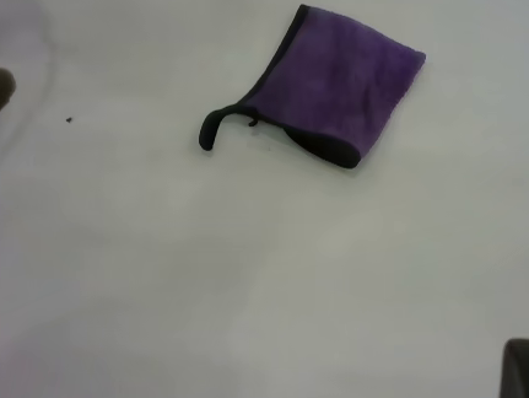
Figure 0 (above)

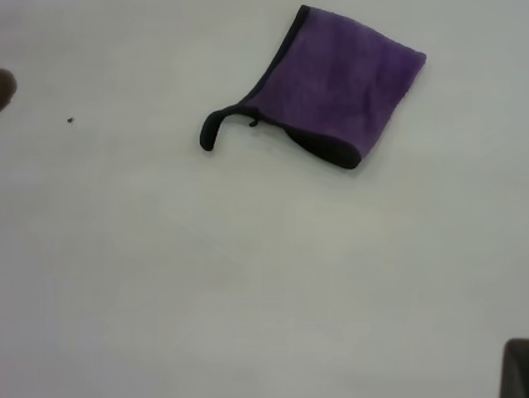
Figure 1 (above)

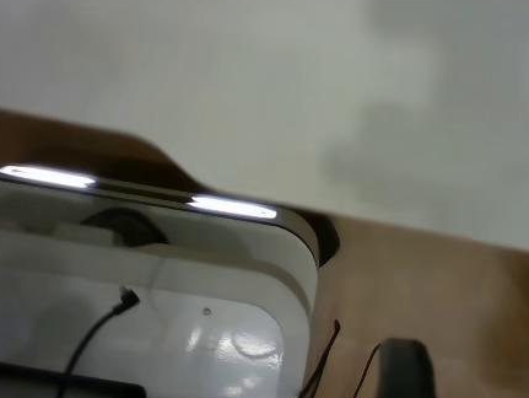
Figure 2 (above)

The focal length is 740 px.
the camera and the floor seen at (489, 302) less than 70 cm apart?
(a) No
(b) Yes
a

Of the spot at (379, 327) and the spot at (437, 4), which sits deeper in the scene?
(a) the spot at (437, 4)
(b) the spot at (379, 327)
b

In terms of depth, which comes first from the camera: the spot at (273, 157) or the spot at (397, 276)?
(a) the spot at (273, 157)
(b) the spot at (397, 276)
a

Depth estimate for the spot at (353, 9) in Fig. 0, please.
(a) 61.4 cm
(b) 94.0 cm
a

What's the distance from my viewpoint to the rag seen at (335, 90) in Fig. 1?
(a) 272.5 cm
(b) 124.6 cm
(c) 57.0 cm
c

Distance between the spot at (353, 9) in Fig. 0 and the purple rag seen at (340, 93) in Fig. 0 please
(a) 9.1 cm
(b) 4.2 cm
a

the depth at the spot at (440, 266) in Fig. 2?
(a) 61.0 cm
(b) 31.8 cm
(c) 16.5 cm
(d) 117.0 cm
d

